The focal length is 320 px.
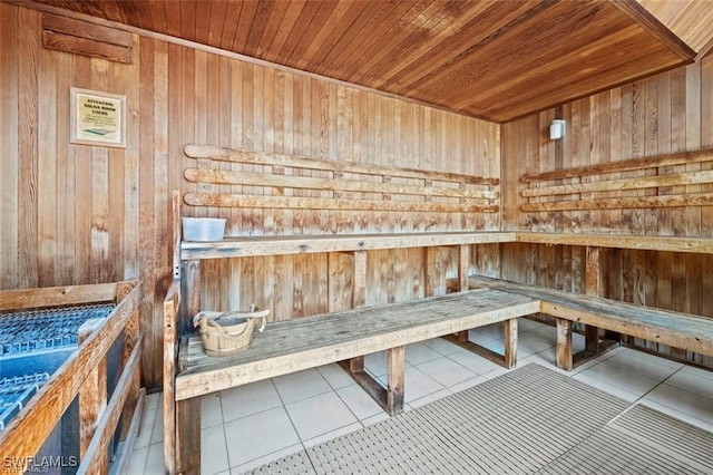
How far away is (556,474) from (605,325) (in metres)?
1.15

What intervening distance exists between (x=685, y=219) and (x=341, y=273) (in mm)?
2759

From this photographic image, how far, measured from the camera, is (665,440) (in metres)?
1.62

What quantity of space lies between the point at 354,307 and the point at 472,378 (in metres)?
0.98

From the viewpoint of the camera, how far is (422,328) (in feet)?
6.42

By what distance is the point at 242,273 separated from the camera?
241 cm

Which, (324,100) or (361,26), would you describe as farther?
(324,100)

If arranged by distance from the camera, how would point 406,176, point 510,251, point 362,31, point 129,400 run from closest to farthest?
point 129,400 < point 362,31 < point 406,176 < point 510,251

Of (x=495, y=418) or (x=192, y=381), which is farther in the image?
(x=495, y=418)

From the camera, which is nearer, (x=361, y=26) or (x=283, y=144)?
(x=361, y=26)

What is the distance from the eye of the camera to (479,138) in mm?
3686

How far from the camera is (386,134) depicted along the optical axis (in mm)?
2994

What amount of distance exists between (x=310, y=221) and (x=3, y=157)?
71.0 inches

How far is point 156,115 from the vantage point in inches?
82.4

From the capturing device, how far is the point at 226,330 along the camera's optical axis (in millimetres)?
1499

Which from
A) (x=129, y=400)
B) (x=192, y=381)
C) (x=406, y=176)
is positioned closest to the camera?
(x=192, y=381)

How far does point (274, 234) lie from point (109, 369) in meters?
1.28

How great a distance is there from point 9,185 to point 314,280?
6.36 feet

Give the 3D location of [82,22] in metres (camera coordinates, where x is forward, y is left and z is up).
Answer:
(1.88, 1.61, 1.26)

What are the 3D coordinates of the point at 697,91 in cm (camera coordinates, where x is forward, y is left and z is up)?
(239, -257, 109)

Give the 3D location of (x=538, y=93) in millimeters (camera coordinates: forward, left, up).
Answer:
(2967, -1697, 1344)

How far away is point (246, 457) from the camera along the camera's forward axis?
1.53m

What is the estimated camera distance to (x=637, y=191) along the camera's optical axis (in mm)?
2734
